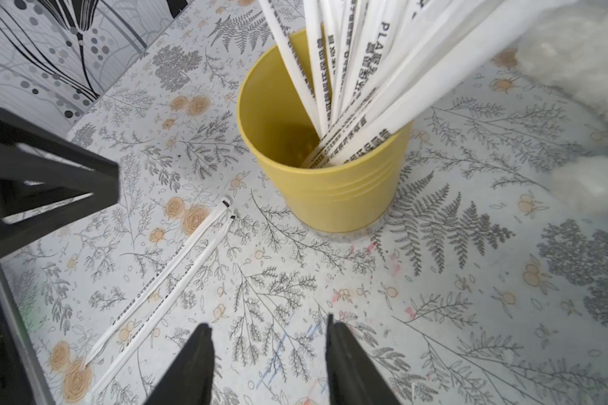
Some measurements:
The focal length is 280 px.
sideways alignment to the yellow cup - 4.4 centimeters right
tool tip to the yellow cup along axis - 9.6 centimeters
